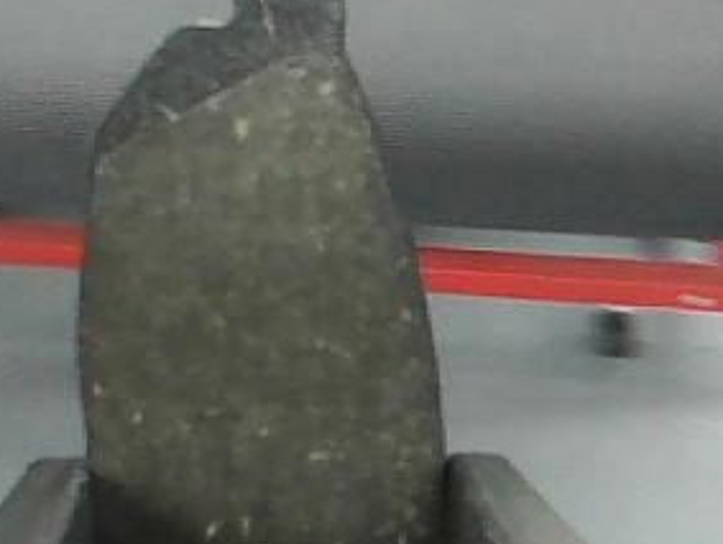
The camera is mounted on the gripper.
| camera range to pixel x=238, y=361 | 12.1 centimeters. |
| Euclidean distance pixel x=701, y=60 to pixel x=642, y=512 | 96.0 centimeters. |
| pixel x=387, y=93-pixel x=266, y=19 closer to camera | Pixel x=266, y=19. |
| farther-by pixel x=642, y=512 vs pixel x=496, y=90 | 87.1 centimeters. |
